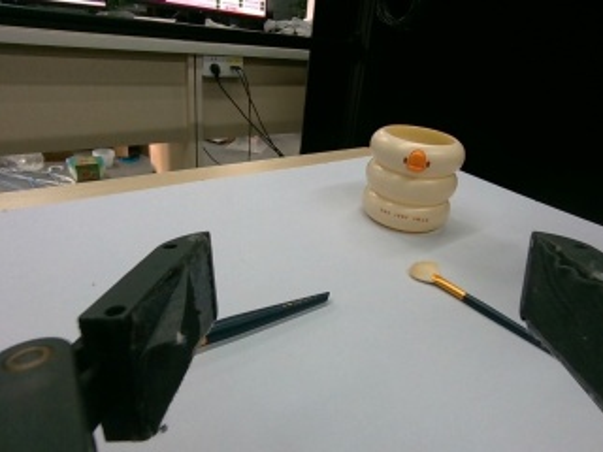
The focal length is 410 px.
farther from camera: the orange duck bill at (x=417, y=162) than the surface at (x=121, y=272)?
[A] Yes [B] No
[A]
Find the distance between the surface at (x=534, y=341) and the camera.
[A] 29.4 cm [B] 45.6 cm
[A]
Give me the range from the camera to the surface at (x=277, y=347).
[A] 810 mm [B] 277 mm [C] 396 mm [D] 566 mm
[B]
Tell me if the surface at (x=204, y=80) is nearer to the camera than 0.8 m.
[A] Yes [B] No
[B]
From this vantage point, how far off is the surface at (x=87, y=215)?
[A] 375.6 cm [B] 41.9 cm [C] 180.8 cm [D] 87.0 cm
[B]
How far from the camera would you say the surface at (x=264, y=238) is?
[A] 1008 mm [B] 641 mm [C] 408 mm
[C]
